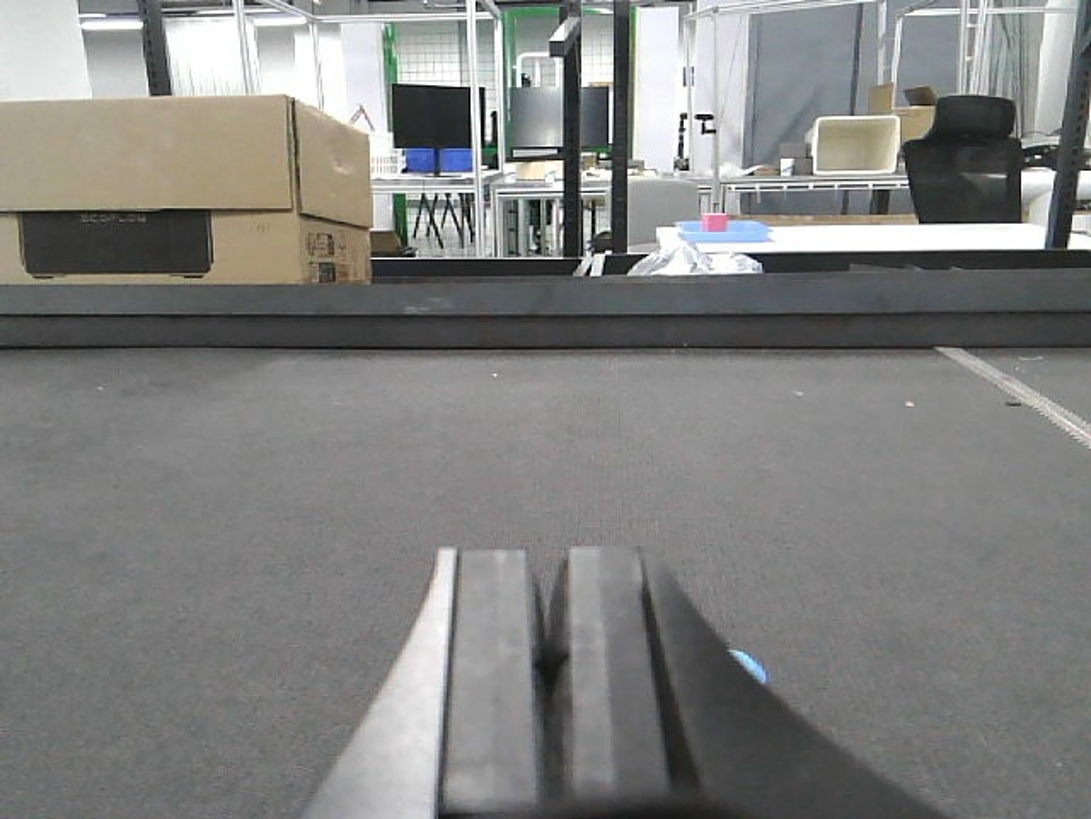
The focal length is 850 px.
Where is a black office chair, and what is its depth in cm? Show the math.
Pixel: (962, 154)
Edge pixels: (904, 160), (1021, 160)
Apparent span = 1021 − 904 = 117 px
Real span ≈ 34.5 cm
Depth = focal length × real span / apparent span = 850 × 34.5 / 117 = 250.6 cm
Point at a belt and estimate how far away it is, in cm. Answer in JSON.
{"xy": [254, 461], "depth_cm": 66.4}
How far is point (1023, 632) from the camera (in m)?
0.419
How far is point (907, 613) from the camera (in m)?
0.437
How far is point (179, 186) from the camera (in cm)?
99.1
